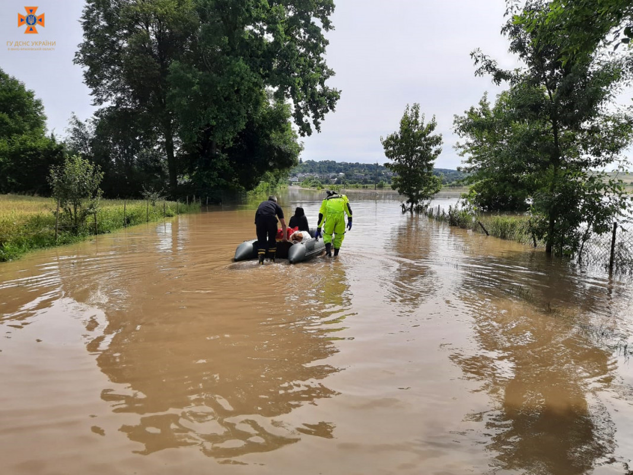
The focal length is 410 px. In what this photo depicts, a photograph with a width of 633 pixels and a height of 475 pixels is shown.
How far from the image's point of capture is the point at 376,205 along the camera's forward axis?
38031 mm

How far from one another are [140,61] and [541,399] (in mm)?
32748

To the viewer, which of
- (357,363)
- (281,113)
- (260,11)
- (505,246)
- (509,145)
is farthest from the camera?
(281,113)

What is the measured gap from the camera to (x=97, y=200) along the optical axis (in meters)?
14.0

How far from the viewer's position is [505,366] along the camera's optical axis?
441 centimetres

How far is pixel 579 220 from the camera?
36.1 ft

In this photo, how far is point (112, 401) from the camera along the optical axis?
3.53m

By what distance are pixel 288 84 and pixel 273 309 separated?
23.4 metres

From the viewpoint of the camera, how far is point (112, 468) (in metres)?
2.72

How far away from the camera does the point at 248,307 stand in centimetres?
620

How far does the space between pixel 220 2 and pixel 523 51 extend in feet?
69.1

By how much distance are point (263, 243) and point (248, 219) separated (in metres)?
13.6

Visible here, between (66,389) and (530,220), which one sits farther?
(530,220)

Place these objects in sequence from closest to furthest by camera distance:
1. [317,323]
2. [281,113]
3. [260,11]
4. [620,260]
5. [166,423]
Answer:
[166,423] → [317,323] → [620,260] → [260,11] → [281,113]

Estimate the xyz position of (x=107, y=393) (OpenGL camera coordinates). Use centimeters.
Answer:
(-188, -140, -367)

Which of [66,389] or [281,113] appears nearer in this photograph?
[66,389]

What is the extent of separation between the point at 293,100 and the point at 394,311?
961 inches

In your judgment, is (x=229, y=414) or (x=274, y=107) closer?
(x=229, y=414)

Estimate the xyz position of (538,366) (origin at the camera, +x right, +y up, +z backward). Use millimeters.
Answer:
(2420, -1397, -4441)

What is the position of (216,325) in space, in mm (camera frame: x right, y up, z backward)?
(-1330, -1169, -5418)

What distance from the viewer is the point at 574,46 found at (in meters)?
7.74

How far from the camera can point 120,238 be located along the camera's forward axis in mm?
13852

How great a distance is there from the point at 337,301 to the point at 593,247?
8888mm
